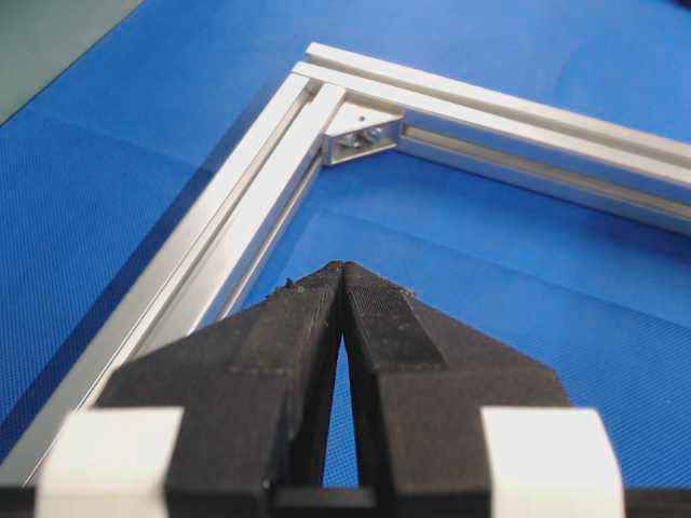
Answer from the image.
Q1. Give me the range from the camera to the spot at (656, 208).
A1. 30.7 centimeters

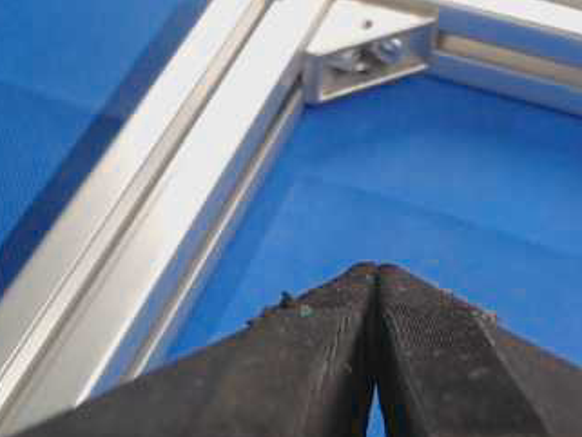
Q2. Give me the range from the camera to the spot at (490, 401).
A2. 8.3 centimeters

